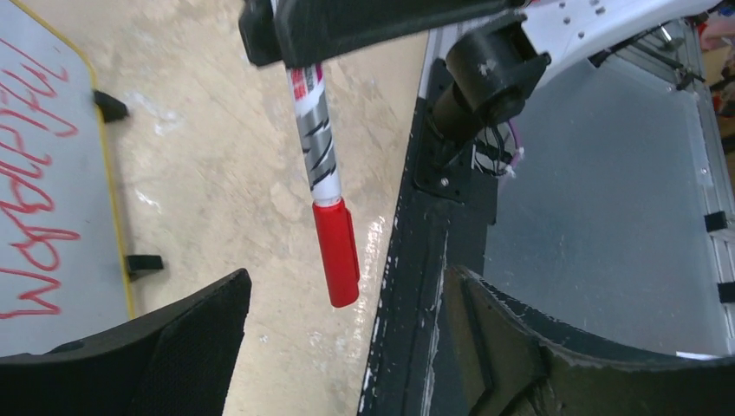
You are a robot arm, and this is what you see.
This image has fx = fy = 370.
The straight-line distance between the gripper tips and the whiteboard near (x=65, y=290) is 200 mm.
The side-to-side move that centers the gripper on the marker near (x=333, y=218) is 4 mm to the left.
